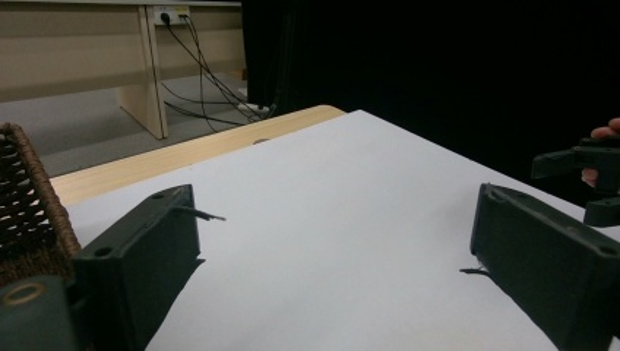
I need to know: is the spot at pixel (309, 182) over 0.19 meters from the camera?
Yes.
Distance between the spot at pixel (89, 152) and the spot at pixel (328, 101) please
Measure in m.
A string stretched from the spot at pixel (89, 152) to the spot at pixel (328, 101) would measure 1.19 meters.
Tell me the distance from the viewpoint to the spot at pixel (244, 19). Measure in m.
The spot at pixel (244, 19) lies at roughly 1.51 meters from the camera.
